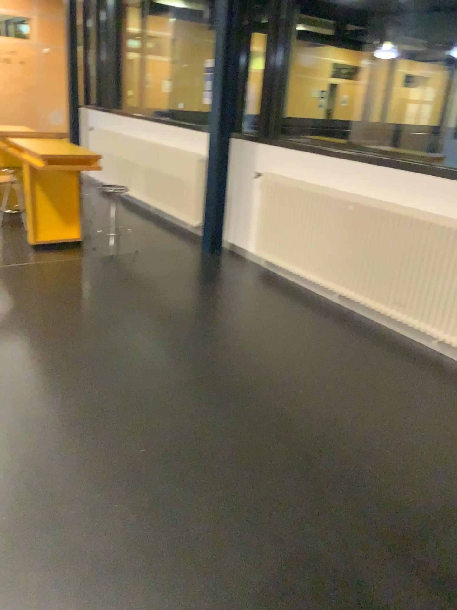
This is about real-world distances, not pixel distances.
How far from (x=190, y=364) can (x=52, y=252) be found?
2.29m

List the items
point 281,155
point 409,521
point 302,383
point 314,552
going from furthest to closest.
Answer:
1. point 281,155
2. point 302,383
3. point 409,521
4. point 314,552

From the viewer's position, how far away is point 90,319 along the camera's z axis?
3.31m

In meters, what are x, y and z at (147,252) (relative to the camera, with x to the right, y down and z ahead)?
(-0.75, -0.43, 4.77)

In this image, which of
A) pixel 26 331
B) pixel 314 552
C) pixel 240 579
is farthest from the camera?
pixel 26 331

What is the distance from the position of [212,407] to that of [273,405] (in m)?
0.32

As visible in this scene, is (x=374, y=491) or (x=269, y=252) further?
(x=269, y=252)

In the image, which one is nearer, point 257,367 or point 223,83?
point 257,367

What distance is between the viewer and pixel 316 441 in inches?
91.7

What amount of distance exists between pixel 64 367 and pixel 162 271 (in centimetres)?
172

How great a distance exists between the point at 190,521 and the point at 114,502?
29 centimetres

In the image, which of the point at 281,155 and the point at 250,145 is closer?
the point at 281,155

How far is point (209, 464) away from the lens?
2.11 metres

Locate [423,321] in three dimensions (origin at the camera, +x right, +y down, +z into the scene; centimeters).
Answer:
(128, 15, 332)

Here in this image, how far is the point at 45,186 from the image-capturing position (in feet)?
14.6

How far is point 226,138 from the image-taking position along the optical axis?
464cm

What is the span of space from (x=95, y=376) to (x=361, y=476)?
1.41 metres

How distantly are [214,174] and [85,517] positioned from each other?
3.52 metres

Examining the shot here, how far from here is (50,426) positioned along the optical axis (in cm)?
225

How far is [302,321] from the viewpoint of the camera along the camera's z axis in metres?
3.58

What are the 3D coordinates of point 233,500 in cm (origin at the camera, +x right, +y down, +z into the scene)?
(2, 77, 194)

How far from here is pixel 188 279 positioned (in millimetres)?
4207

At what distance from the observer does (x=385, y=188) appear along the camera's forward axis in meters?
3.53
